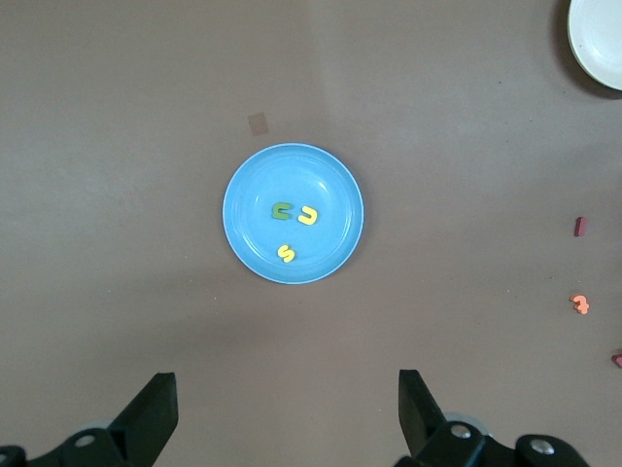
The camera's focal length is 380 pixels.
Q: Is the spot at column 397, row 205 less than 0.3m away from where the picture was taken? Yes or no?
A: No.
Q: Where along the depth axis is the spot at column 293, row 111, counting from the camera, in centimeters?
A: 53.6cm.
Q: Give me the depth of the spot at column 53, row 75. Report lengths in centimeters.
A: 53.3cm.
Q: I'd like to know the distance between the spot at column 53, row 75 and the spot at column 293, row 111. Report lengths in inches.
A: 13.6in.
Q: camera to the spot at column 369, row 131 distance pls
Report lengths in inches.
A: 21.2in.
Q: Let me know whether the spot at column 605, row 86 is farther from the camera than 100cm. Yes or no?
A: No.
